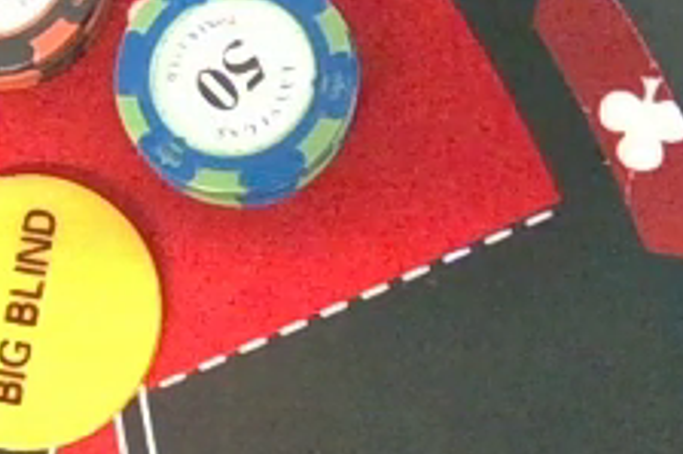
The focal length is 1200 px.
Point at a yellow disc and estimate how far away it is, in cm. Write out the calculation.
Position in the image: (25, 284)
Edges: (25, 175), (25, 449)
Span in the image = 449 - 175 = 274 px
Physical span ≈ 4.8 cm
Distance = focal length * physical span / span in the image = 1200 * 4.8 / 274 = 21.0 cm
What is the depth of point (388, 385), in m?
0.204
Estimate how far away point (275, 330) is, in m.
0.207
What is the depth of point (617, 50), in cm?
20.4
